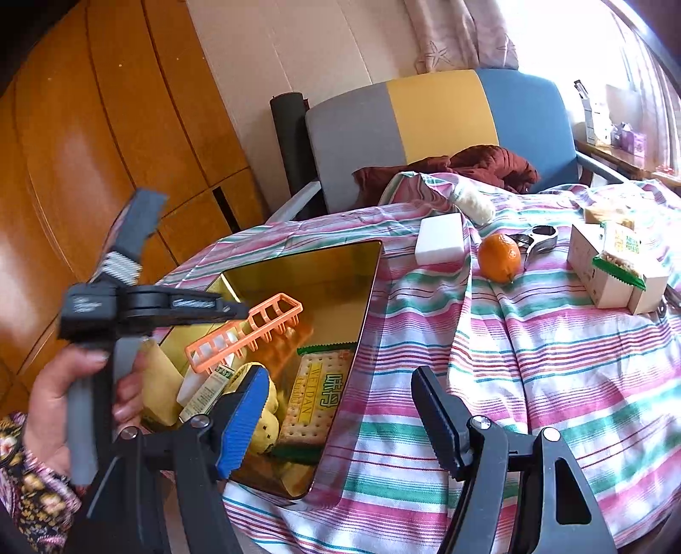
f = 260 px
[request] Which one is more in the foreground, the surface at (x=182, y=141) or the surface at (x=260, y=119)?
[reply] The surface at (x=182, y=141).
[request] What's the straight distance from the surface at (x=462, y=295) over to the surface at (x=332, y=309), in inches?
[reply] About 5.9 in.
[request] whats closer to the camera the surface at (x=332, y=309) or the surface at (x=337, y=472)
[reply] The surface at (x=337, y=472).
